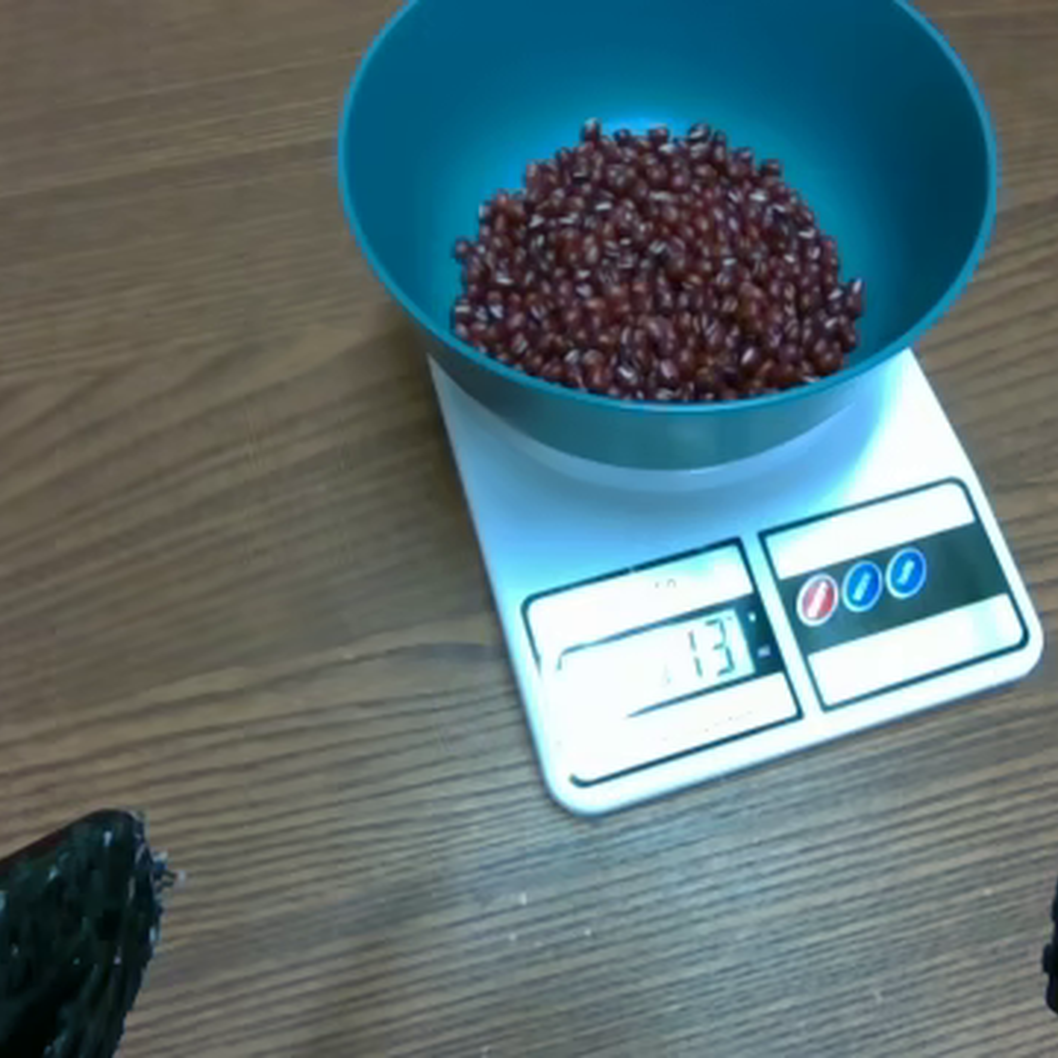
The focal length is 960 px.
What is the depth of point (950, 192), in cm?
25.5
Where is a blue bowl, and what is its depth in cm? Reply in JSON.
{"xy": [833, 86], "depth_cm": 29.1}
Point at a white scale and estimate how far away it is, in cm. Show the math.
Location: (768, 601)
Edges: (496, 596), (972, 465)
Apparent size = √((972 − 496)² + (596 − 465)²) = 494 px
Real size ≈ 15.1 cm
Distance from the camera = focal length × real size / apparent size = 960 × 15.1 / 494 = 29.3 cm
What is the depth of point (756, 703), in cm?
26.9
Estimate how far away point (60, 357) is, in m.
0.329
